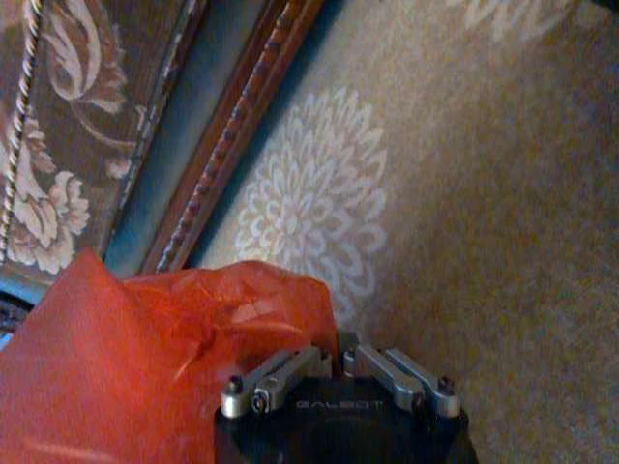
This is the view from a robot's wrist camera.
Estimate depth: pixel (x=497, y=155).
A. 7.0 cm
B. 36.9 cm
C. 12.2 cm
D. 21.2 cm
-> B.
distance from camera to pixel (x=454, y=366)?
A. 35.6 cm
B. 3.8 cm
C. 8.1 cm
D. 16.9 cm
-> A.
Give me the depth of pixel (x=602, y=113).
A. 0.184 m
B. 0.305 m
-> B.
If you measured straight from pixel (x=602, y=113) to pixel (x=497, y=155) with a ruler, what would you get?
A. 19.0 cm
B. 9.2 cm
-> B.
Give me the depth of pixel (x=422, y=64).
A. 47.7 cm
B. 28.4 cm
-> A.
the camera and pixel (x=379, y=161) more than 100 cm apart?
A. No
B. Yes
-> A.
